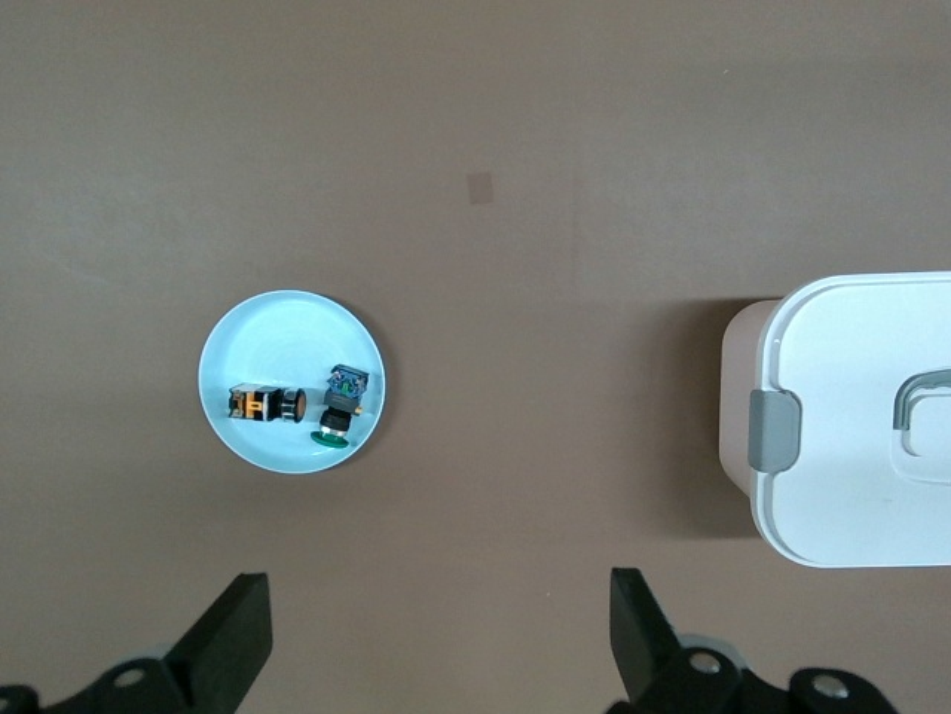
Q1. If one arm comes in from the left edge of the photo and another from the right, which arm is farther from the white lidded box at column 847, row 432, right or left?
1) left 2) right
A1. 1

Q2. For someone behind the camera facing the same way, is the white lidded box at column 847, row 432 on their right-hand side?
1) yes 2) no
A2. 1

